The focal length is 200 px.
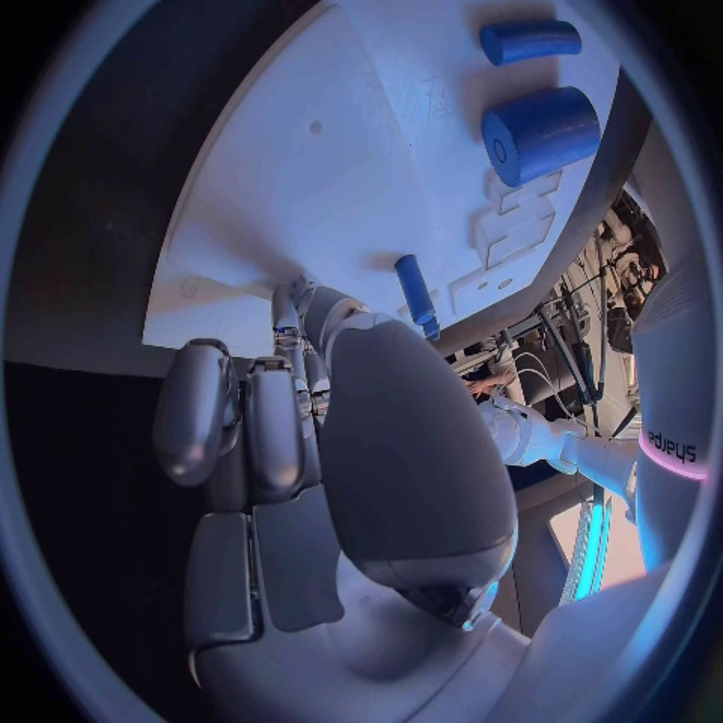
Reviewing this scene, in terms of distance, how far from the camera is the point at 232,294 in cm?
13.1

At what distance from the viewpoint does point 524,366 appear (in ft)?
3.893

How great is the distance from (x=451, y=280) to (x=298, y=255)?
0.168 meters

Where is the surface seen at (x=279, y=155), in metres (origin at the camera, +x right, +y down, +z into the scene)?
(-0.031, -0.066, 0.062)

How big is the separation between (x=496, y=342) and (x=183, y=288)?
69.20 inches

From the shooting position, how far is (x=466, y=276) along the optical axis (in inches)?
7.90

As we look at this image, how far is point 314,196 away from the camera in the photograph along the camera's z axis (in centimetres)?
8.4

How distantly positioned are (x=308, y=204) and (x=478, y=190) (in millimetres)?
108

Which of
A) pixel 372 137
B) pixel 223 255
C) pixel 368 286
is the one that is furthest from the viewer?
pixel 368 286

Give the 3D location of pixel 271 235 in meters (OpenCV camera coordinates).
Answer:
(-0.045, -0.053, 0.094)

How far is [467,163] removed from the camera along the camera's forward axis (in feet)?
0.270

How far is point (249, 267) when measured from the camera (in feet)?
0.346

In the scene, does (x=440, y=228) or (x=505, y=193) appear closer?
(x=505, y=193)

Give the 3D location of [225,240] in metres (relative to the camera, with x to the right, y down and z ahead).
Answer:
(-0.066, -0.049, 0.083)

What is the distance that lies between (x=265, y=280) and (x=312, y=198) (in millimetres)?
57

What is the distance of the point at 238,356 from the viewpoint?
0.703 feet

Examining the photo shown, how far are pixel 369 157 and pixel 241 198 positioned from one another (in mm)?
59

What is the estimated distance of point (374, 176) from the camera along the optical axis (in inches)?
3.28

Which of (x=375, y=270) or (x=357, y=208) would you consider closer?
(x=357, y=208)

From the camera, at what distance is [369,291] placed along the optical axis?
17.4 cm

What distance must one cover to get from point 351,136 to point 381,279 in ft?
0.342

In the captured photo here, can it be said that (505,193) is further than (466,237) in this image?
No

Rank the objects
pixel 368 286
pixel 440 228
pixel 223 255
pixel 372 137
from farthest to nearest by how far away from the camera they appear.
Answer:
pixel 368 286
pixel 440 228
pixel 223 255
pixel 372 137
